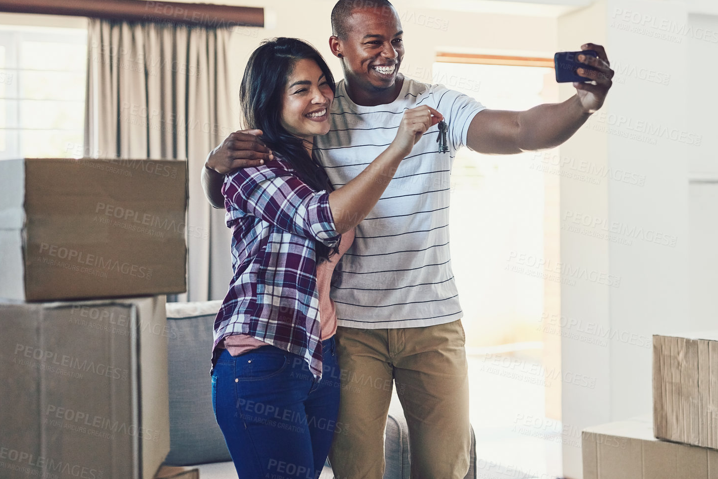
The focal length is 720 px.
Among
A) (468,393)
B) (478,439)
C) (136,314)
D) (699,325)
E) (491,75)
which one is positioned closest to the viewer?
(136,314)

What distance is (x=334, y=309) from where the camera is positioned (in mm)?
1554

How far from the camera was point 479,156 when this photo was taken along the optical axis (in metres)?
5.41

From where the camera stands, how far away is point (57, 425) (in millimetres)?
1012

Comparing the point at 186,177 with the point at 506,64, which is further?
the point at 506,64

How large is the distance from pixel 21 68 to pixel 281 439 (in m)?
2.96

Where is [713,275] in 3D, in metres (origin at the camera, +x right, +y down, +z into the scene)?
(1.47, 0.15, 3.02)

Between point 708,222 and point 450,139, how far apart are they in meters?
1.87

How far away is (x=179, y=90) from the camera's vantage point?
11.2 feet

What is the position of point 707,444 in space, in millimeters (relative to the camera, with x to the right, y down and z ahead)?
(759, 445, 1595)

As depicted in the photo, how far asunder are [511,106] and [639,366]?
297 centimetres

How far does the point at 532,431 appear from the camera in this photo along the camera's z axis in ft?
12.8

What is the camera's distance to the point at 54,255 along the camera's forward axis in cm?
102

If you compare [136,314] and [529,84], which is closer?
[136,314]

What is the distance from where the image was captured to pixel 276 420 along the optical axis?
1312mm

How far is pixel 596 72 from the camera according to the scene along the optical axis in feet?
4.32

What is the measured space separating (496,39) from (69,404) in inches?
140

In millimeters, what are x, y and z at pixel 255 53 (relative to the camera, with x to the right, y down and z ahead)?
(-215, -386, 1479)

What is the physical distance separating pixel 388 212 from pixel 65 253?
749mm

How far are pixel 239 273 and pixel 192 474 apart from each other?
0.37 m

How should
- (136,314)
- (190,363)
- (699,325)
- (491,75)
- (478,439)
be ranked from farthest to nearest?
(491,75) > (478,439) > (699,325) > (190,363) > (136,314)

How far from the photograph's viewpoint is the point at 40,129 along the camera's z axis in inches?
140

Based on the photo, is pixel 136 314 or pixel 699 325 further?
pixel 699 325
